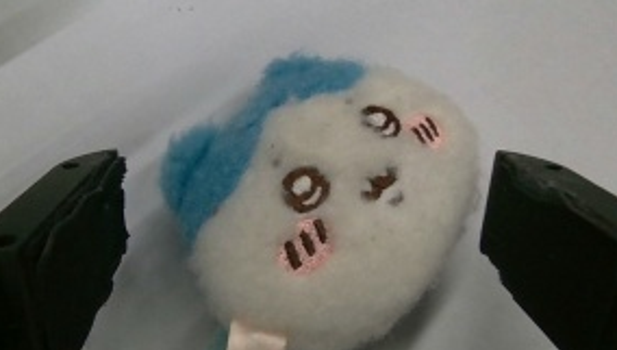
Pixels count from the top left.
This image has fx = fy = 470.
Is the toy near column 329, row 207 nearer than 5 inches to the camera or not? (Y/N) Y
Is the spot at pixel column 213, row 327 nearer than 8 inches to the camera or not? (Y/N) Y
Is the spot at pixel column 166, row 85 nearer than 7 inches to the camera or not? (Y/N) Y
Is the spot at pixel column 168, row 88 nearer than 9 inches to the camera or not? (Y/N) Y
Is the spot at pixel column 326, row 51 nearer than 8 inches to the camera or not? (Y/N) Y
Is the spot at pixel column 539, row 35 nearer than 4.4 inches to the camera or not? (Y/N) N
